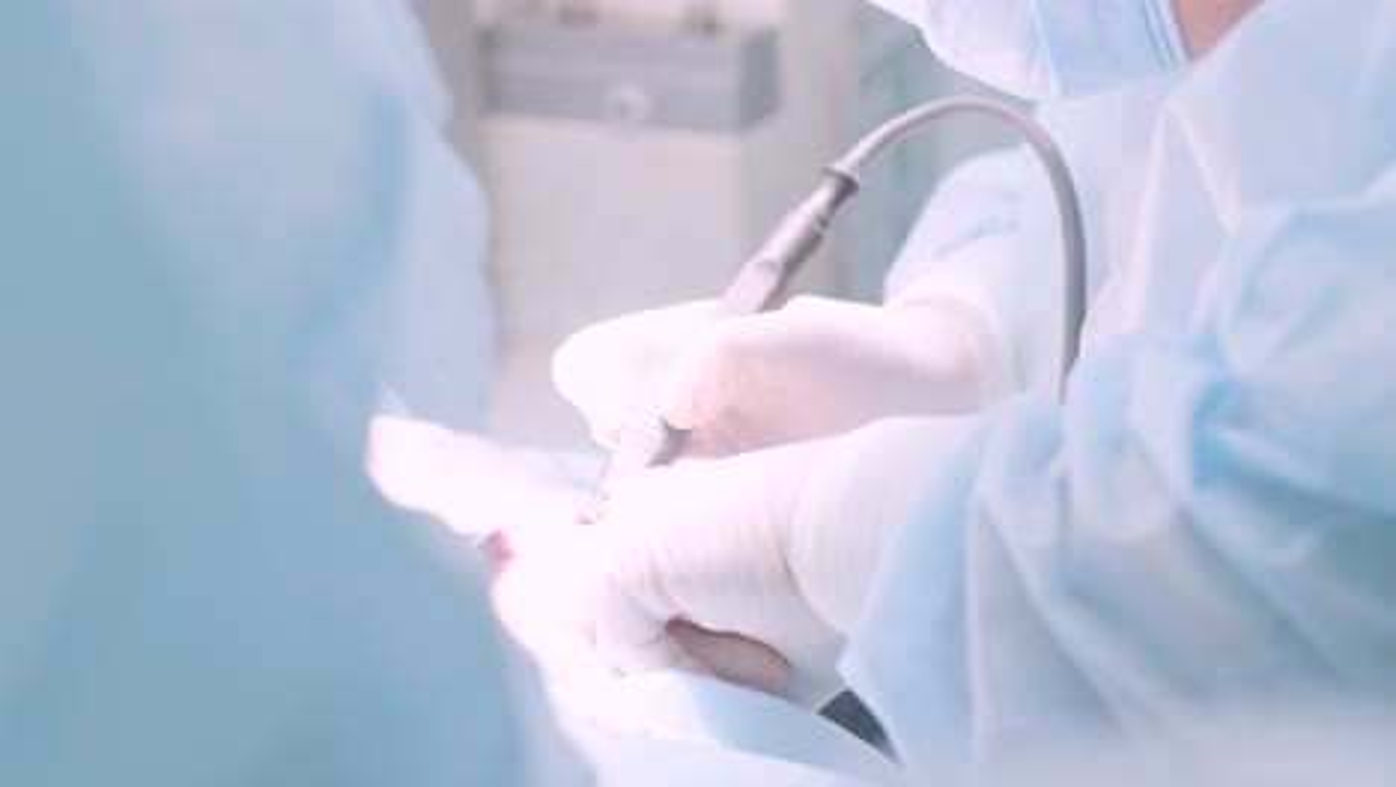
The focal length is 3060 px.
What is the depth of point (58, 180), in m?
0.64
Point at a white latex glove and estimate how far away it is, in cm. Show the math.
Location: (780, 371)
Endpoints: (559, 383), (1000, 359)
Size in pixels = sqrt((1000 - 559)**2 + (383 - 359)**2) = 442 px
Real size ~ 15.0 cm
Distance = focal length * real size / size in pixels = 3060 * 15.0 / 442 = 103.8 cm
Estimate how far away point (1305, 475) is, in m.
0.74
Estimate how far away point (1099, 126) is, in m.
1.07
